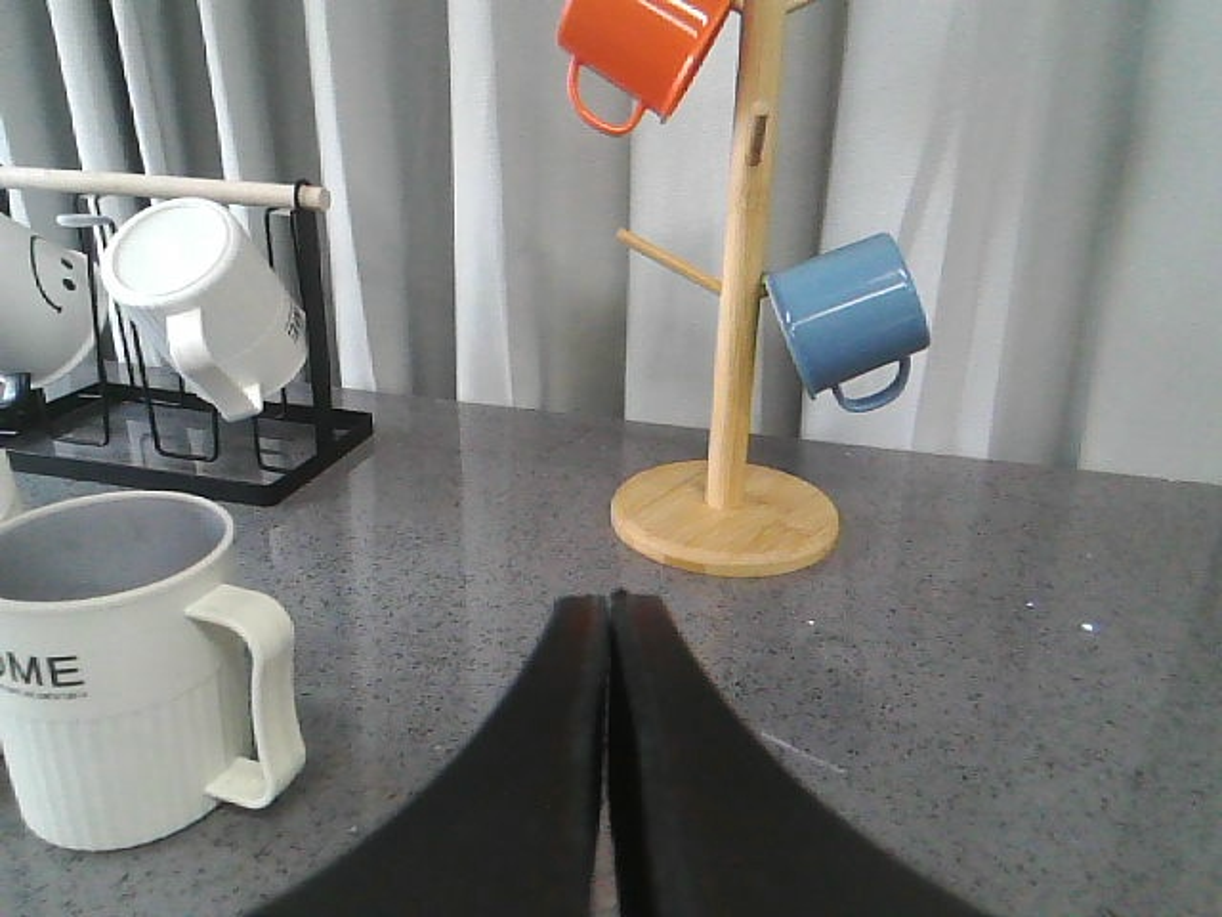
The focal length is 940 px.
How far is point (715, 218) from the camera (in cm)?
63.6
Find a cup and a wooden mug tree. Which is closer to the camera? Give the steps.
Cup: pixel (128, 696), depth ≈ 29.8 cm
Wooden mug tree: pixel (722, 516), depth ≈ 54.1 cm
Comparison: 29.8 < 54.1
Answer: cup
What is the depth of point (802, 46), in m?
0.615
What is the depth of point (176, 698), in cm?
30.8
